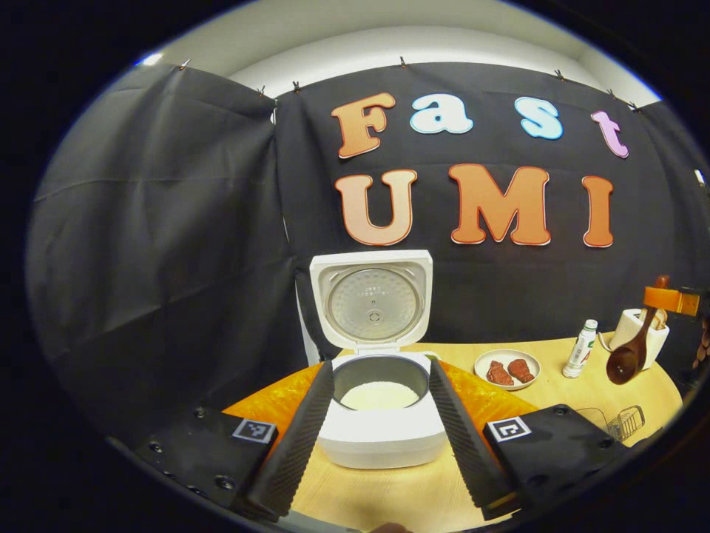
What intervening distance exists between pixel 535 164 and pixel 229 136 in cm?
114.4

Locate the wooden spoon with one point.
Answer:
(626, 360)

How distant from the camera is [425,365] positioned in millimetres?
403

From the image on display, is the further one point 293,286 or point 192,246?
point 293,286

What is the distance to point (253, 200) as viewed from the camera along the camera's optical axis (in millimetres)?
853

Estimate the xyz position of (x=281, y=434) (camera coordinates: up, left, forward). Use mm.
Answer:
(-73, 31, 67)

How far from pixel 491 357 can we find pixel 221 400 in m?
0.914

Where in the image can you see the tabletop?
(592, 393)

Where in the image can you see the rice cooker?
[381,433]

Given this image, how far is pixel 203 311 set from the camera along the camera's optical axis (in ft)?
2.039

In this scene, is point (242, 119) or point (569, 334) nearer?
point (569, 334)

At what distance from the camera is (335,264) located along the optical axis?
42.0 centimetres

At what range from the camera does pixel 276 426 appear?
73mm

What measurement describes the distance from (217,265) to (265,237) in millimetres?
274

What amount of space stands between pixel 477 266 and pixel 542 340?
1.356 feet

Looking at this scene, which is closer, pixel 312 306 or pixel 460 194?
pixel 460 194

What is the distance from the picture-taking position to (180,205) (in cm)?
55.0

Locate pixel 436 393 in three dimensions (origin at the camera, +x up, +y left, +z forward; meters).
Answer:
(-0.086, -0.047, 0.116)

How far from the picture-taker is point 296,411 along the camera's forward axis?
8.7 centimetres

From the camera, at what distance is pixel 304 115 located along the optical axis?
911 millimetres
